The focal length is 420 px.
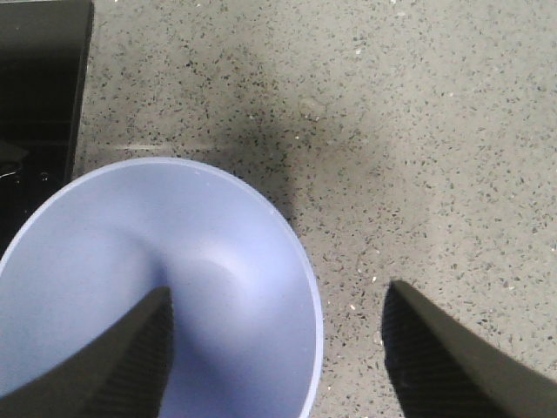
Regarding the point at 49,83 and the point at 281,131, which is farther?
the point at 49,83

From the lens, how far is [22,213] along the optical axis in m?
0.272

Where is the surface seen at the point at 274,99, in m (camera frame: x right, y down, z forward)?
(-0.005, -0.064, 0.271)

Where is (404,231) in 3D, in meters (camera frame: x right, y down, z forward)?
(0.070, 0.018, 0.245)

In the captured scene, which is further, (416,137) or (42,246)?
(416,137)

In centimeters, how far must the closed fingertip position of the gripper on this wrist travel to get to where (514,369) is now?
5.9

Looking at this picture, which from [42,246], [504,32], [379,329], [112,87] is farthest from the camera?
[112,87]

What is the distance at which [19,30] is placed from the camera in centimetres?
30.0

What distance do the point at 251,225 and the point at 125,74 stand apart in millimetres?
154

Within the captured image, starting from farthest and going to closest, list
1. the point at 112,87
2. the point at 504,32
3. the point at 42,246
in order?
1. the point at 112,87
2. the point at 504,32
3. the point at 42,246

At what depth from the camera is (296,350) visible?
19.7 centimetres

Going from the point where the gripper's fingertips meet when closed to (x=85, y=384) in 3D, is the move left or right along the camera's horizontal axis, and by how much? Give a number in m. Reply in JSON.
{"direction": "left", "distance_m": 0.033}

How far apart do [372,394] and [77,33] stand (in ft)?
0.969

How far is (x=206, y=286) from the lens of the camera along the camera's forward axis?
0.240m

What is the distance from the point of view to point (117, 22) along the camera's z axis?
297mm

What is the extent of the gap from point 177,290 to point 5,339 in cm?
8.2

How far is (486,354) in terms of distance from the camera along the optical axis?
78 millimetres

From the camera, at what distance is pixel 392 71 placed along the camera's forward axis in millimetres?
266

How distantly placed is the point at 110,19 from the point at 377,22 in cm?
18.2

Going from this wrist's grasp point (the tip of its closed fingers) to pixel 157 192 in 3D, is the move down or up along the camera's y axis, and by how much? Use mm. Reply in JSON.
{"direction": "up", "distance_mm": 36}

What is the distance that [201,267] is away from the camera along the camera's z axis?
24.1cm

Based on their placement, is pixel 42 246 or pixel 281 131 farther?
pixel 281 131

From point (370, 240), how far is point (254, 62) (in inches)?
5.37

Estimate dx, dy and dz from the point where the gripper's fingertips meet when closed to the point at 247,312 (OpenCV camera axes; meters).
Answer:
(-0.020, 0.030, 0.118)

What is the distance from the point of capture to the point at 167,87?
0.925ft

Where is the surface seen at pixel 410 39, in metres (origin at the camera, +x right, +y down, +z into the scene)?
(0.081, -0.100, 0.269)

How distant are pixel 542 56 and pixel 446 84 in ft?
0.193
